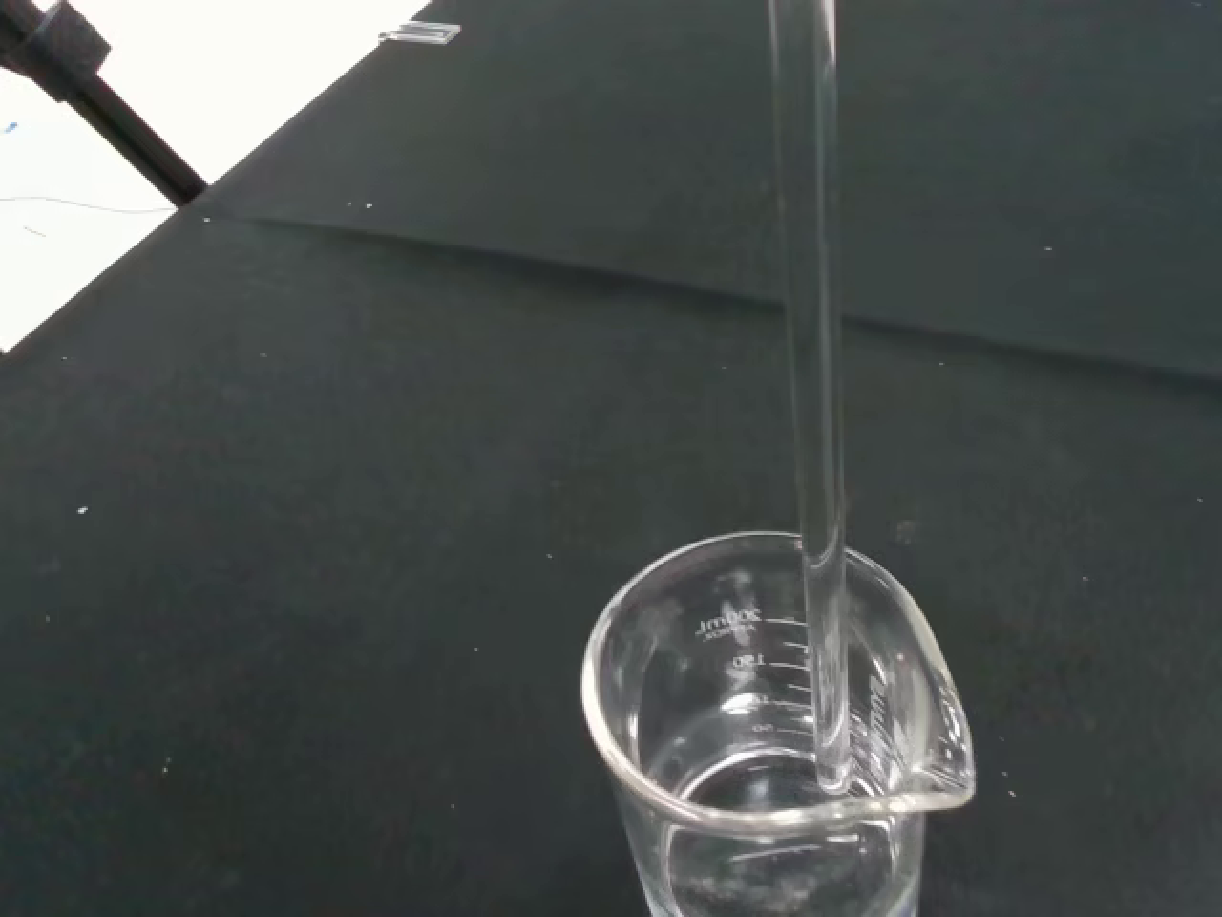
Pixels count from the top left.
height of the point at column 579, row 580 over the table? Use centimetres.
0.0cm.
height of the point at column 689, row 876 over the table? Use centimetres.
6.5cm.
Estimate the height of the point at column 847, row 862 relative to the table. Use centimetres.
6.7cm.
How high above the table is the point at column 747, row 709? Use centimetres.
4.3cm.
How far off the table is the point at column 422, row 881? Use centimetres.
0.0cm.
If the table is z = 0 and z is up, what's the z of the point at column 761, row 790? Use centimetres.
2.0cm.
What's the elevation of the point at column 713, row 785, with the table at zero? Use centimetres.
2.6cm.
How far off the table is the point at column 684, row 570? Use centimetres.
9.3cm.
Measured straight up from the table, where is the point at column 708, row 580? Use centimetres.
8.8cm.
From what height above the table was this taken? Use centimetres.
28.2cm.
